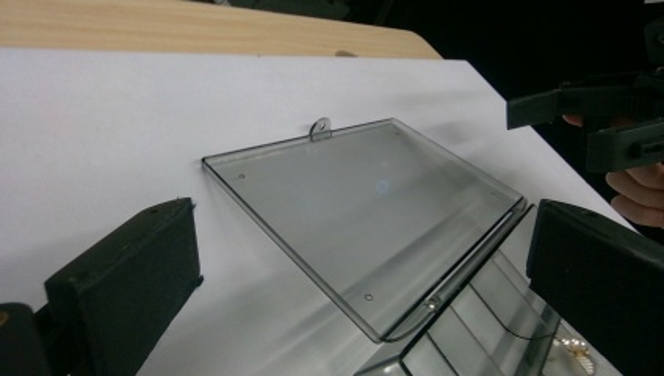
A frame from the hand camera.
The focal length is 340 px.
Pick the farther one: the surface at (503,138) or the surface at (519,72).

The surface at (519,72)

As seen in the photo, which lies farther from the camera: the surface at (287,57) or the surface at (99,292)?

The surface at (287,57)

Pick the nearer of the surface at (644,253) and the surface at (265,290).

The surface at (644,253)

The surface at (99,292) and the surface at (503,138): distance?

17.4 in

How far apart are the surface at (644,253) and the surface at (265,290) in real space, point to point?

5.2 in

